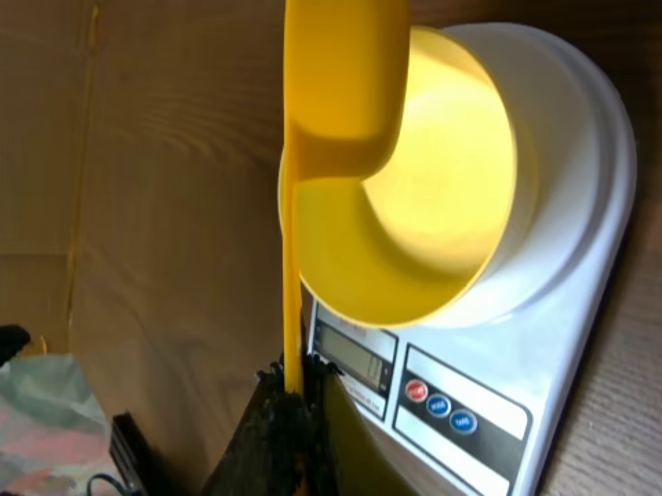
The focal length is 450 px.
Can you tell me which is farther away, point (98, 274) or point (159, 83)? Point (98, 274)
Can you tell me which is farther away, point (497, 294) or point (80, 131)? Point (80, 131)
Can you tell me which is farther away, point (472, 73) or point (11, 254)? Point (11, 254)
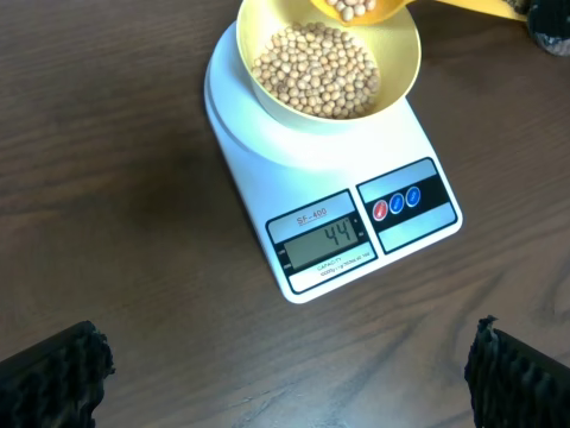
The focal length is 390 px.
Can you tell me which is farther away, point (49, 394) or point (26, 23)? Point (26, 23)
Can you tell me which is farther away, point (526, 159) or point (368, 401)? Point (526, 159)
Can you tell me which is farther away, point (209, 31) or point (219, 61)? Point (209, 31)
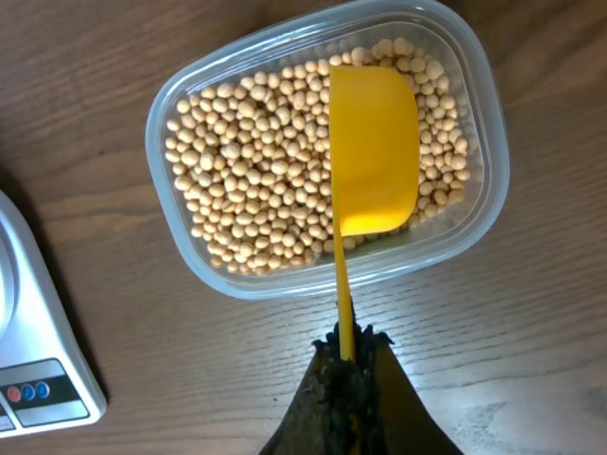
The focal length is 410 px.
Can you tell me which is farther away, point (151, 23) or point (171, 432)? Point (171, 432)
Can you tell me which is farther away, point (248, 358) or point (400, 58)? Point (248, 358)
